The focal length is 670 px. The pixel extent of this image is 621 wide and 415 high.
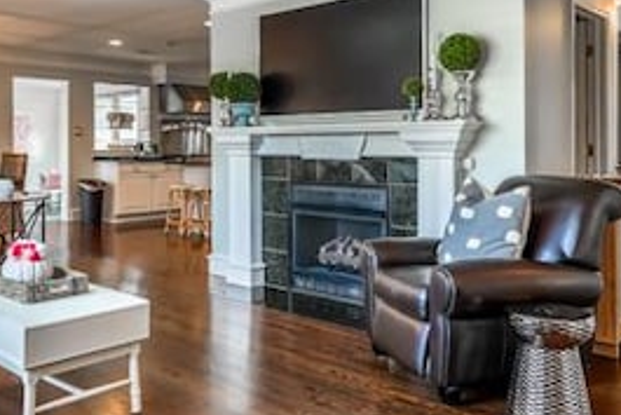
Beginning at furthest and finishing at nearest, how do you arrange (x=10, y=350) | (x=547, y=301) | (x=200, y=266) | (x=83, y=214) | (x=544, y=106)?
(x=83, y=214) → (x=200, y=266) → (x=544, y=106) → (x=547, y=301) → (x=10, y=350)

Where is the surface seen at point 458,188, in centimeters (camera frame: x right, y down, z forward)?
(88, -13, 420)

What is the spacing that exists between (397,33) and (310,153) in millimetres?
1029

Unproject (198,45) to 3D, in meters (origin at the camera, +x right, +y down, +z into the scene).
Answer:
(-1.55, -2.21, 8.92)

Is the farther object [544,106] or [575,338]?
[544,106]

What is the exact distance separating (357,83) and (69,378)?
105 inches

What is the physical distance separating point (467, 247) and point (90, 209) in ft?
22.4

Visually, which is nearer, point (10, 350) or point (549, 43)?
point (10, 350)

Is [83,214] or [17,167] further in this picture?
[83,214]

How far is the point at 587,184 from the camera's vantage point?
11.6 feet

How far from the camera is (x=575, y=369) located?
2775 millimetres

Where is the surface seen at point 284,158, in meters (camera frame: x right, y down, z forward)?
(-0.21, -0.38, 5.01)

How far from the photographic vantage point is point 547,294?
10.0ft

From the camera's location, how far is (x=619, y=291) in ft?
12.7

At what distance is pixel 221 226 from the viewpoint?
18.4ft

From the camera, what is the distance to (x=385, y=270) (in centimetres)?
352

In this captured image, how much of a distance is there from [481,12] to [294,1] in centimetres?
152

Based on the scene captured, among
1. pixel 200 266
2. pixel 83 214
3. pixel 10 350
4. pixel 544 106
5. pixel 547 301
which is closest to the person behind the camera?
pixel 10 350

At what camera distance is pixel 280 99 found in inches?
201

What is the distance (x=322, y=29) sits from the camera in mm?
4780

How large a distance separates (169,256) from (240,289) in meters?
1.79

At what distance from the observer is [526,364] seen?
2795mm

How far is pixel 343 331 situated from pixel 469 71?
5.75 feet
